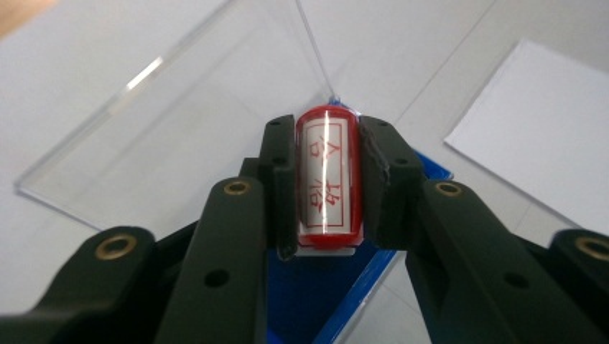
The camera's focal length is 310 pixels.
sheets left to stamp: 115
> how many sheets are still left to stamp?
there are 115 sheets left to stamp.
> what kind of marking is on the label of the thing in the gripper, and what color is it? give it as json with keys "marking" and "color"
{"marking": "chinese characters inside a thin border", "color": "red"}
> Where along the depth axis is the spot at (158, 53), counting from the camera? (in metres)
0.24 m
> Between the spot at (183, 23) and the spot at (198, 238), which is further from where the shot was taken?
The spot at (183, 23)
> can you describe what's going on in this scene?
a black gripper is holding a small red cylinder with a white label between its two fingers. below it is an open blue case with a clear plastic lid, resting on a pale surface. a plain white sheet lies off to the right.
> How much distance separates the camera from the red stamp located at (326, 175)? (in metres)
0.10 m
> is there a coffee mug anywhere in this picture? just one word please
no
